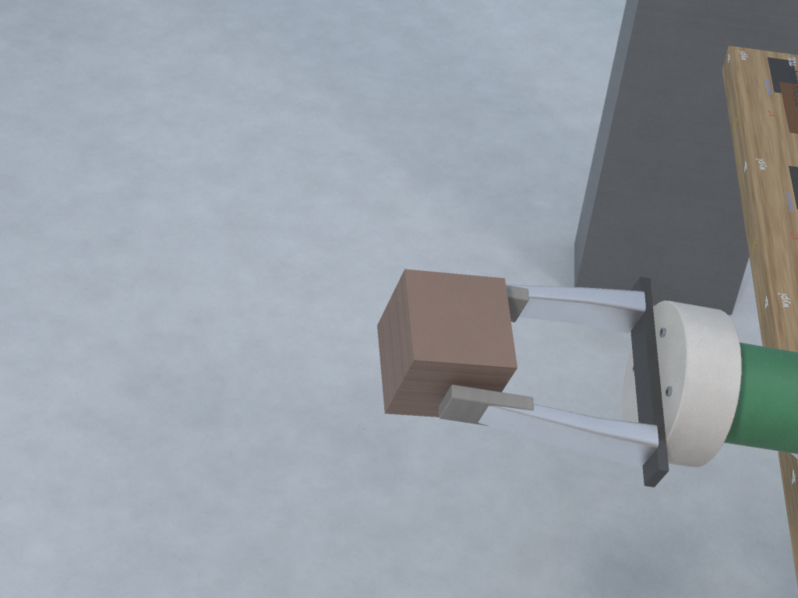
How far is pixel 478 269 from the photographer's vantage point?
8.166ft

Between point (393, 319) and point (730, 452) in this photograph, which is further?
point (730, 452)

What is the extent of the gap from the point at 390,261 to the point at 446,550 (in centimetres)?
60.9

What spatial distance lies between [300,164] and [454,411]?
6.415 feet

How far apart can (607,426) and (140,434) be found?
144.5cm

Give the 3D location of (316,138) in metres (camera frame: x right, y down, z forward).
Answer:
(-0.142, -0.277, 2.737)

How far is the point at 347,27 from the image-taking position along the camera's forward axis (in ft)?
10.047

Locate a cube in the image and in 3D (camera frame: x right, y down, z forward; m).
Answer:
[443, 339], at (0.021, 0.019, 0.732)

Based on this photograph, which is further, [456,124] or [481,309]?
[456,124]

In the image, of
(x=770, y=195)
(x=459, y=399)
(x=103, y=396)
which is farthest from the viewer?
(x=103, y=396)

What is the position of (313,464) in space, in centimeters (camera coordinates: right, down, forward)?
(-11.4, 22.1, 210.7)

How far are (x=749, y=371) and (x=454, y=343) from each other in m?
0.151

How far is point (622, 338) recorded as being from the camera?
7.837ft

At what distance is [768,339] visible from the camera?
3.869 feet

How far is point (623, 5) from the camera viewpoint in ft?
10.689

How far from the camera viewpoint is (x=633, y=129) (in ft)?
7.451

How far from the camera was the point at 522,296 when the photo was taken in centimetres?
77.8

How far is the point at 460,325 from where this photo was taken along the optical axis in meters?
0.739
